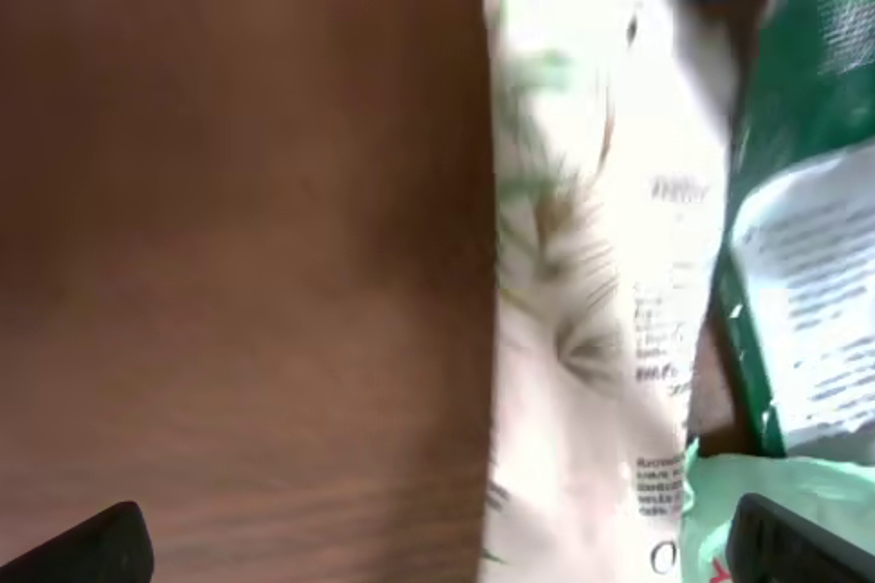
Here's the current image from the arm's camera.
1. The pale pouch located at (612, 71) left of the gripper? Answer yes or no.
no
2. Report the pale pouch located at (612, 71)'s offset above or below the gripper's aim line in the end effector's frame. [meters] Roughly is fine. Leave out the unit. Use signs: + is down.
-0.07
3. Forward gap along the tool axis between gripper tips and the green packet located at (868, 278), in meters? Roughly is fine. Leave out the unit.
0.06
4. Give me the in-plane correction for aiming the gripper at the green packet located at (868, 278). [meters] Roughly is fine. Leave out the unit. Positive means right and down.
[0.11, -0.02]
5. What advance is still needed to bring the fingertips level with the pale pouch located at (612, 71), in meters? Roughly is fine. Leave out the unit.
0.05
